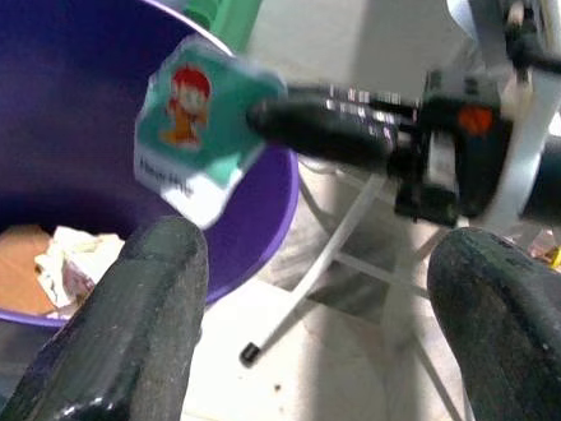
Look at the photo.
<question>Distance of the surface at (366,292) from the lens? [m] Number only.</question>
<answer>1.081</answer>
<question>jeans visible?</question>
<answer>Nope.</answer>
<question>Does the photo show a small teal wrapper?</question>
<answer>Yep.</answer>
